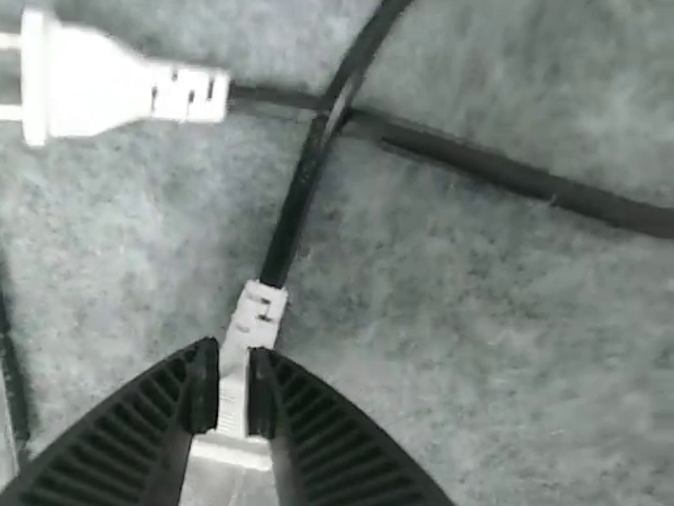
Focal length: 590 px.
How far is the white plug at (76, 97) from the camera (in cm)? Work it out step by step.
Physical size ≈ 2.1 cm
Endpoints: (64, 136), (99, 32)
Size in pixels = √((99 − 64)² + (136 − 32)²) = 110 px
Depth = focal length × physical size / size in pixels = 590 × 2.1 / 110 = 11.3 cm
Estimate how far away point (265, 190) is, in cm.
12.4
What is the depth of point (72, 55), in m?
0.109
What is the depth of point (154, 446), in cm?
9.5
